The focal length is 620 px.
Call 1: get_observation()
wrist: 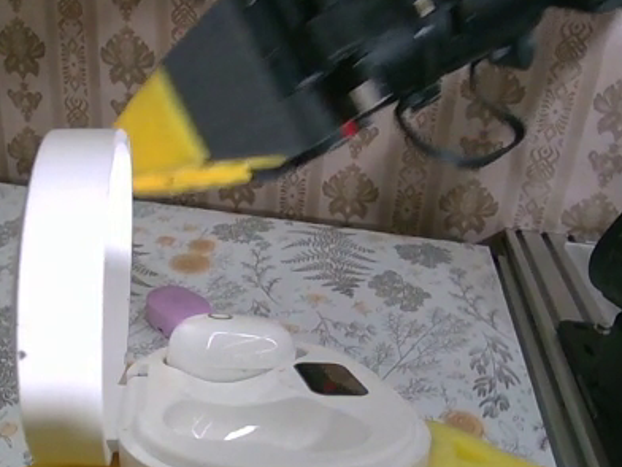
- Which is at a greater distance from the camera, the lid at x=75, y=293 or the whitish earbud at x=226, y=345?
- The whitish earbud lies farther out.
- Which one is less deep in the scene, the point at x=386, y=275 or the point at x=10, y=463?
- The point at x=10, y=463 is nearer.
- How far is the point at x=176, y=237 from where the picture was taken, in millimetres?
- Roughly 660 mm from the viewpoint.
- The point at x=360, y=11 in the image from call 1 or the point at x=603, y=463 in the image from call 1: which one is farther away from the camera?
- The point at x=603, y=463 in the image from call 1 is further away.
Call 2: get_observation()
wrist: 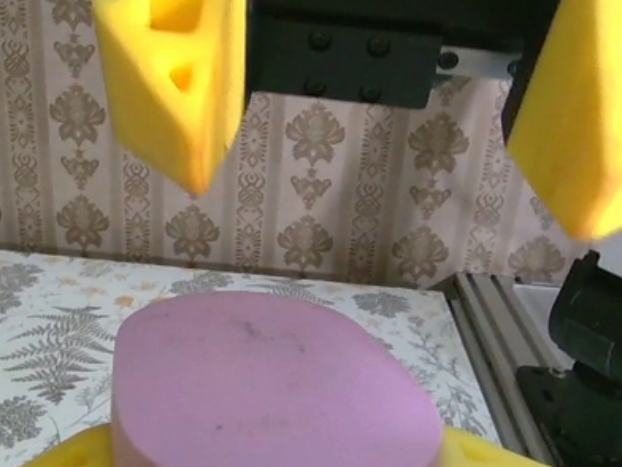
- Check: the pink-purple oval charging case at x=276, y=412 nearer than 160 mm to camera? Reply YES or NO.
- YES
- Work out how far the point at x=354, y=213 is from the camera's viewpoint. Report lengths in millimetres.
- Roughly 751 mm.
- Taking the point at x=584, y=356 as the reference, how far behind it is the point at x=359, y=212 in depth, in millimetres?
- Estimated 315 mm.
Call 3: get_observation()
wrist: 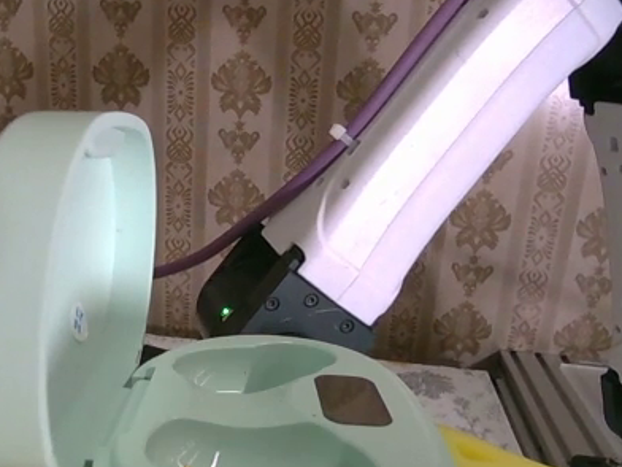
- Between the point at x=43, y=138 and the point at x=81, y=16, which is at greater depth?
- Looks like the point at x=81, y=16.
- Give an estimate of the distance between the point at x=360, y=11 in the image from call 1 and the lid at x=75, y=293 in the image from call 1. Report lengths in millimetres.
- Best guess: 209 mm.
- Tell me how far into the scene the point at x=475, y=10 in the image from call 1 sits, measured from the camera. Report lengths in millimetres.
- Estimated at 257 mm.
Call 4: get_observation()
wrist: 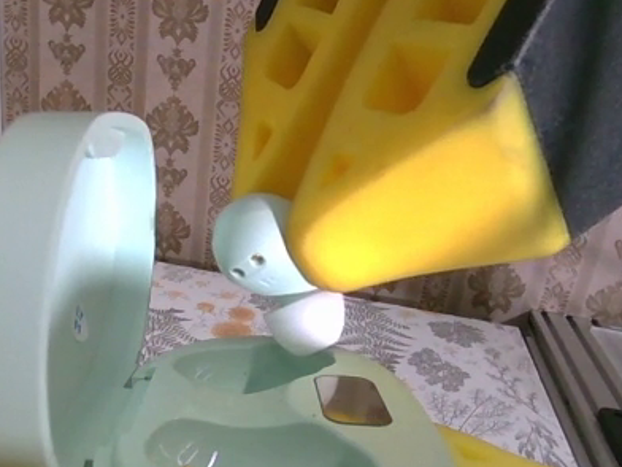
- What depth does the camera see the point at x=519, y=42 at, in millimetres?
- It's about 71 mm away.
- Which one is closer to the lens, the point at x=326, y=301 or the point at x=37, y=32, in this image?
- The point at x=326, y=301.
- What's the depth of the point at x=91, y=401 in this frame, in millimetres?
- It's roughly 73 mm from the lens.
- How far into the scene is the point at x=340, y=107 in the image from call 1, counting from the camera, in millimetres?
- 231 mm or so.
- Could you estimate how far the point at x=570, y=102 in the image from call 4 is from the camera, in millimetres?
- That's 80 mm.
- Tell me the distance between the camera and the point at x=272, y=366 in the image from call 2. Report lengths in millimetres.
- Roughly 80 mm from the viewpoint.
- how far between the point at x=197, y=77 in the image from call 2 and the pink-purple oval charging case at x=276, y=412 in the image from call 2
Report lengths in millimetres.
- roughly 61 mm
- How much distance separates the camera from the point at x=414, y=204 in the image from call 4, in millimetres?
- The depth is 84 mm.
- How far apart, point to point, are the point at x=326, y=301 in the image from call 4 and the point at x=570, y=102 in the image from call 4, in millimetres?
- Around 45 mm, point to point.
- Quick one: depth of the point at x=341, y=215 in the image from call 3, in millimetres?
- Depth: 270 mm.
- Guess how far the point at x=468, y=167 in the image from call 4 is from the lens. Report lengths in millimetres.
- Estimated at 79 mm.
